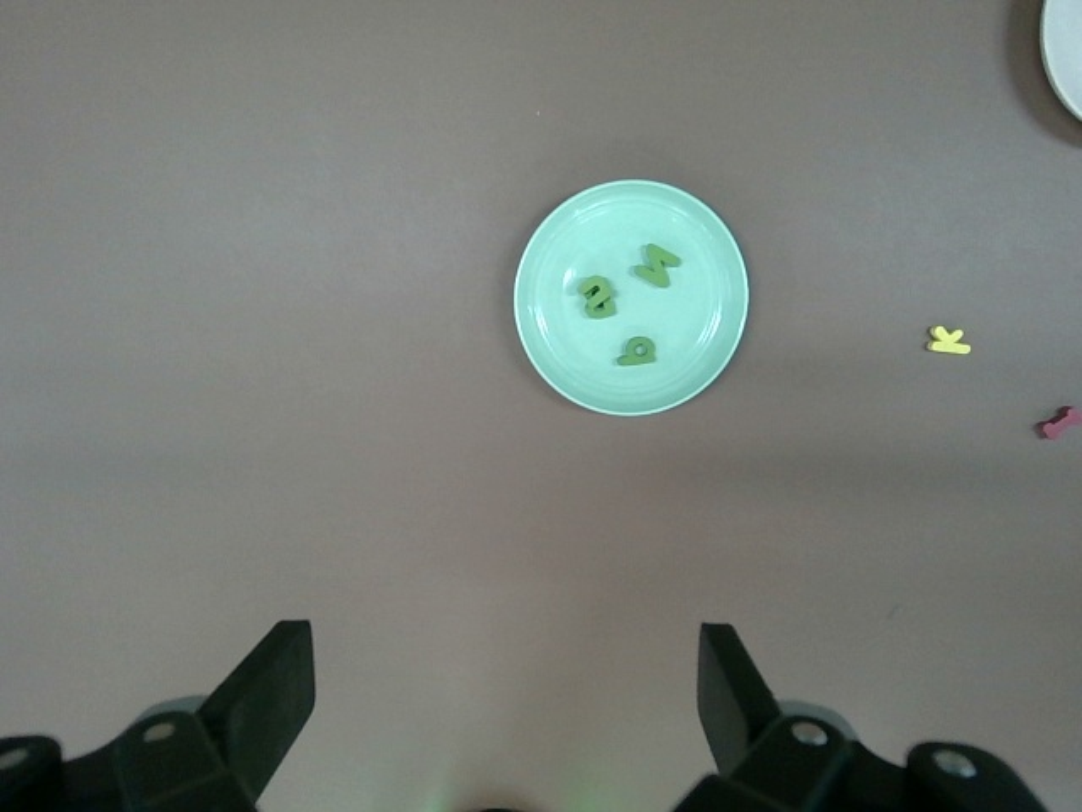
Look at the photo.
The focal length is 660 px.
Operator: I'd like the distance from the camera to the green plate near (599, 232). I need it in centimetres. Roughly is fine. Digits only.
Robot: 57
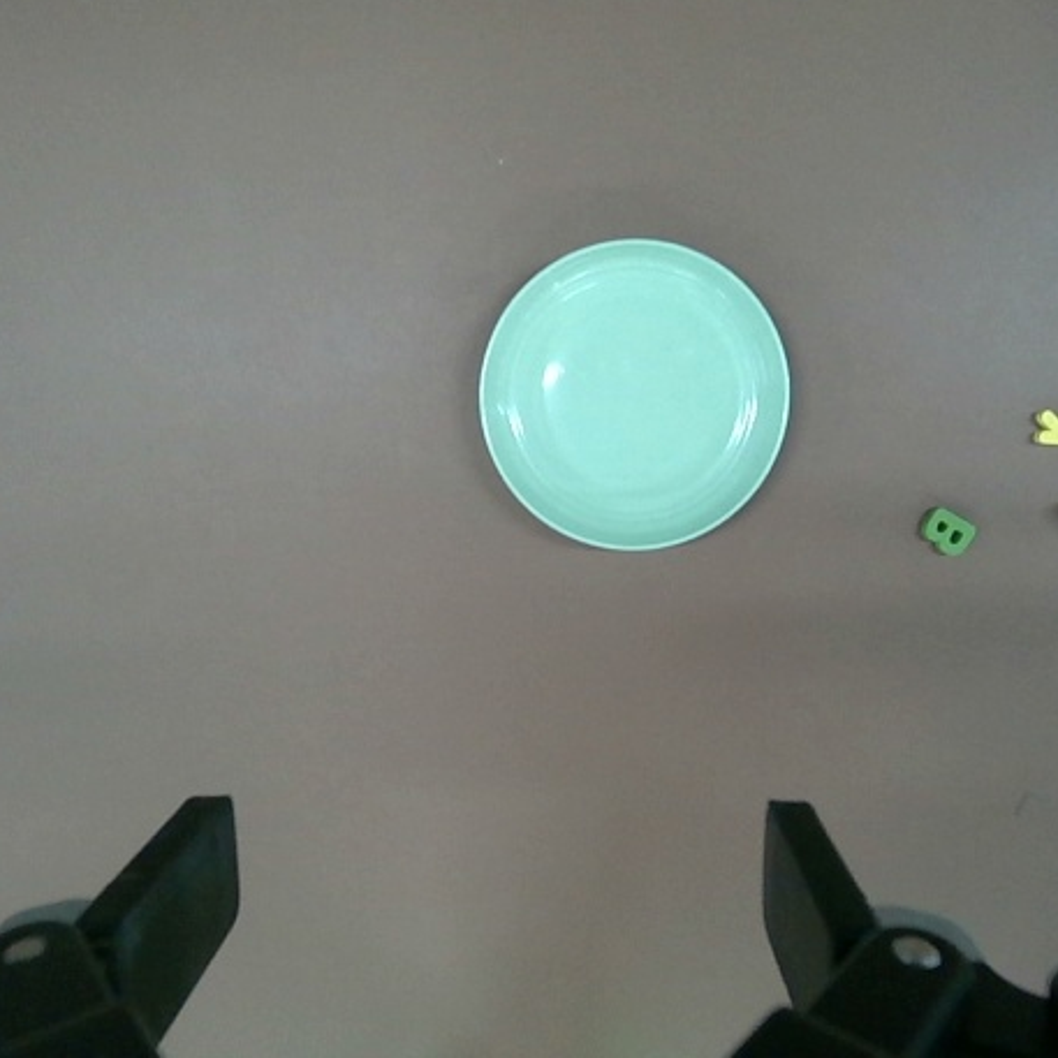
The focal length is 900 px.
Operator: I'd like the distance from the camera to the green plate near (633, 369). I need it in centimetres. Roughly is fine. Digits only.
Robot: 60
